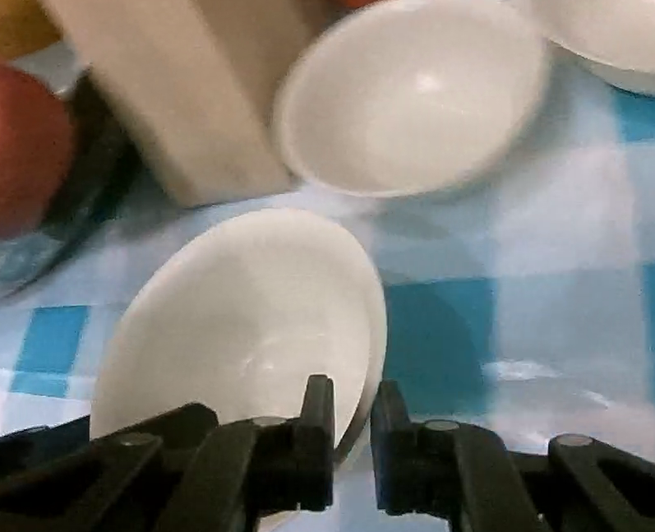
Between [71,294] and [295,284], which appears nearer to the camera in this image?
[295,284]

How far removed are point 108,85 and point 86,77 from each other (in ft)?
0.103

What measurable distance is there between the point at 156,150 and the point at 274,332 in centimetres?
14.2

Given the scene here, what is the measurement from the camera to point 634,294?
20.6cm

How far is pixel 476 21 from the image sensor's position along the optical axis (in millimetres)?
249

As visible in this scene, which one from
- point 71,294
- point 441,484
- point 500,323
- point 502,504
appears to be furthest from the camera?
point 71,294

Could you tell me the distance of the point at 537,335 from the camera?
0.708ft

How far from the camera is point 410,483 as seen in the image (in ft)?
0.323

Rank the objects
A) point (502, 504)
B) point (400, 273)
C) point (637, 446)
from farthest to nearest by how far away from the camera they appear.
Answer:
point (400, 273) > point (637, 446) > point (502, 504)

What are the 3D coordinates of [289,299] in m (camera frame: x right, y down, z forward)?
(-0.012, 0.011, 0.193)

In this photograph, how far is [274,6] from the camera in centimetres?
28.5

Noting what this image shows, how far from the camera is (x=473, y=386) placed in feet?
0.715

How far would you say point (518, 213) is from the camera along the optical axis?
24.3cm

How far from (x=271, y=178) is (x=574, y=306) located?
155 millimetres

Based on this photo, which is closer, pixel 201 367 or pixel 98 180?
pixel 201 367

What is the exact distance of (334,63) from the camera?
0.272 m

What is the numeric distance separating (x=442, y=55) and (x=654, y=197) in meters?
0.115

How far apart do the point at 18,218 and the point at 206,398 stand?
0.118 metres

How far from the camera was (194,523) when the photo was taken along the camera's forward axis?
2.64 inches

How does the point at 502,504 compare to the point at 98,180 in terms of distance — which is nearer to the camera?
the point at 502,504

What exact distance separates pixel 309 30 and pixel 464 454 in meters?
0.284

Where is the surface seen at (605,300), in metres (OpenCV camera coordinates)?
(0.103, 0.013, 0.210)

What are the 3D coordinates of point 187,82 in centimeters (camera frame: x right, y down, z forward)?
(-6.2, -8.1, 25.7)
